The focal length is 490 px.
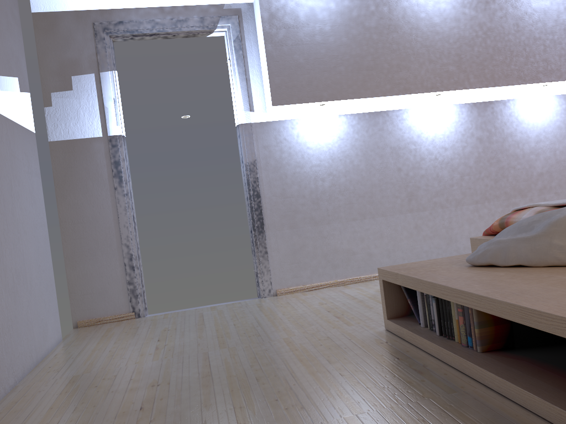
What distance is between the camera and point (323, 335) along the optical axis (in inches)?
95.6

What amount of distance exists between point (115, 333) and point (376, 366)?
186 centimetres

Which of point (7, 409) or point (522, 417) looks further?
point (7, 409)

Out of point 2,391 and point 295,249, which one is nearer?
point 2,391

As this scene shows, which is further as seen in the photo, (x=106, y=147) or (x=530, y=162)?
(x=530, y=162)

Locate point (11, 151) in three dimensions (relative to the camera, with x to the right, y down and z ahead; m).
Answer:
(-1.43, -0.32, 2.59)

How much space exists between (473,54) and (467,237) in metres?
1.43

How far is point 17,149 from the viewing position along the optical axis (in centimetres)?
269

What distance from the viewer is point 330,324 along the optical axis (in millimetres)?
2640

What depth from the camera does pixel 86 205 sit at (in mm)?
3431

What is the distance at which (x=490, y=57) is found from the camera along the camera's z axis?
3.78 m

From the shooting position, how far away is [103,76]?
11.3 ft

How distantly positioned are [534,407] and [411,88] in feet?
8.99

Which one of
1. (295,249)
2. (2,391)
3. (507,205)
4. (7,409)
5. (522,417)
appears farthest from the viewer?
(507,205)

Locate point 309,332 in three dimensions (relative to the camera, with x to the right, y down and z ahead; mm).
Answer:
(135, 622, 2525)

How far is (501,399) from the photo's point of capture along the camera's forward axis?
58.3 inches

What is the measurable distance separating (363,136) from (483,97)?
1091 millimetres

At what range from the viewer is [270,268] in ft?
12.0

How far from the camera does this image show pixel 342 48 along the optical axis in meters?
3.56

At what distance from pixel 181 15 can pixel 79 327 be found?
2.34 m

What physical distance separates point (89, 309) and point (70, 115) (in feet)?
4.49

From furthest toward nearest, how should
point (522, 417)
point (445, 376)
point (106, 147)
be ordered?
point (106, 147) > point (445, 376) > point (522, 417)

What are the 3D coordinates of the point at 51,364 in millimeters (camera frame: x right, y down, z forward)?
(-1203, 792, 2549)
